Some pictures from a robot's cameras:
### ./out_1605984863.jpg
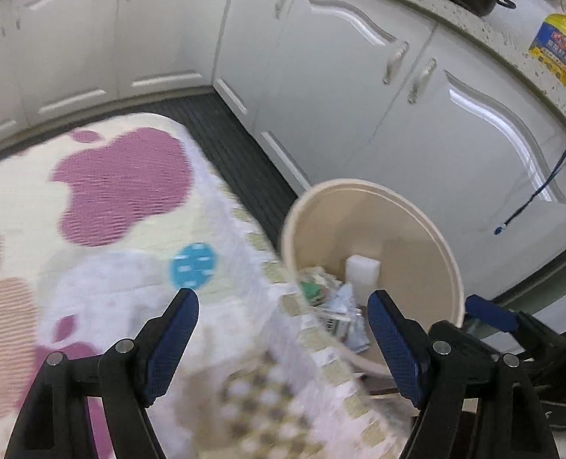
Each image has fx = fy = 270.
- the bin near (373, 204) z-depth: 15.4 inches
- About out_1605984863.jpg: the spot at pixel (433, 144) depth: 17.2 inches
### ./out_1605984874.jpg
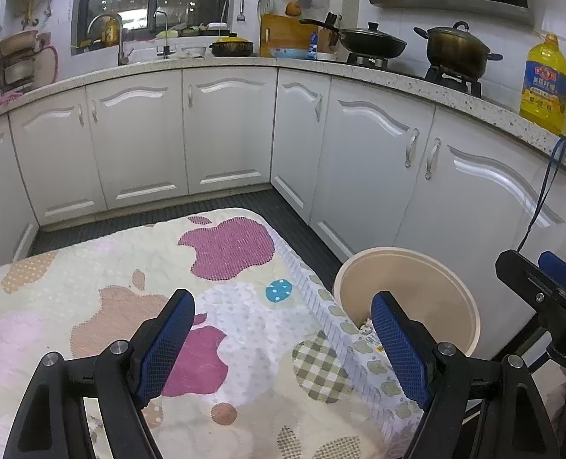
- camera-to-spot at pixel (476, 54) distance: 20.8 inches
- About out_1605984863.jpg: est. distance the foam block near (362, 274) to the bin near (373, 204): 5.4 inches
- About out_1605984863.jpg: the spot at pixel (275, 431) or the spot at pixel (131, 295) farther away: the spot at pixel (131, 295)
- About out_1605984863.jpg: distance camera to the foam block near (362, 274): 18.1 inches
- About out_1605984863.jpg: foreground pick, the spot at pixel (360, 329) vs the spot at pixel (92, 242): the spot at pixel (92, 242)
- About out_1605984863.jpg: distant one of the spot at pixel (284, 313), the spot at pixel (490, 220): the spot at pixel (490, 220)
